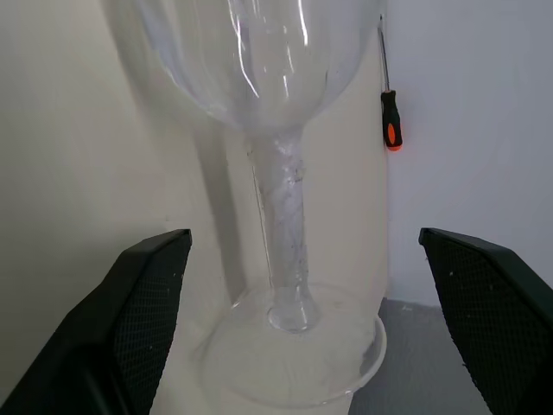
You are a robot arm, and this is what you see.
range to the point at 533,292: 64 millimetres
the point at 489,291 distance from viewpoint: 72 millimetres
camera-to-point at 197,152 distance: 139 millimetres
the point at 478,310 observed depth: 76 millimetres
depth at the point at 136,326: 64 millimetres
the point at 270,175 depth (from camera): 118 millimetres
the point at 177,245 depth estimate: 91 millimetres
